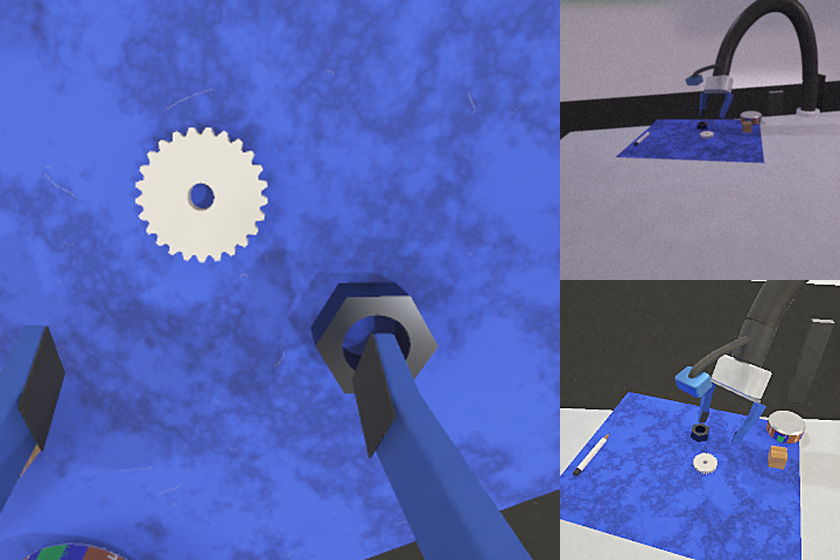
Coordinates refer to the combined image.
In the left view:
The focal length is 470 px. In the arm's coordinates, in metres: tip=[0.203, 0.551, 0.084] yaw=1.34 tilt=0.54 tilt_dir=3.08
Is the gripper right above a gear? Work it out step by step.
Gear: at (177, 184)
Spot straight below the gripper: (225, 297)
Offset right in the image ≈ -0.019 m
Offset up in the image ≈ 0.045 m
Image right, in the arm's axes = (cos(yaw), sin(yaw)) = (cos(1.34), sin(1.34)) = (0.229, 0.973)
Image up, in the arm's axes = (-sin(yaw), cos(yaw)) = (-0.973, 0.229)
Move = offset right × image right + offset up × image up = -0.019 × (0.229, 0.973) + 0.045 × (-0.973, 0.229) = (-0.048, -0.008) m
New position = tip + move = (0.203, 0.551) + (-0.048, -0.008) = (0.155, 0.543) m
Distance to move = √((-0.048)² + (-0.008)²) = 0.049 m
Lined up (within 0.02 m)? 0.049 ≥ 0.02, so no
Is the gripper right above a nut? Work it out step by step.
Nut: at (364, 304)
Spot straight below the gripper: (225, 297)
Offset right in the image ≈ 0.052 m
Offset up in the image ≈ 0.006 m
Image right, in the arm's axes = (cos(yaw), sin(yaw)) = (cos(1.34), sin(1.34)) = (0.229, 0.973)
Image up, in the arm's axes = (-sin(yaw), cos(yaw)) = (-0.973, 0.229)
Move = offset right × image right + offset up × image up = 0.052 × (0.229, 0.973) + 0.006 × (-0.973, 0.229) = (0.006, 0.052) m
New position = tip + move = (0.203, 0.551) + (0.006, 0.052) = (0.209, 0.603) m
Distance to move = √(0.006² + 0.052²) = 0.052 m
Lined up (within 0.02 m)? 0.052 ≥ 0.02, so no
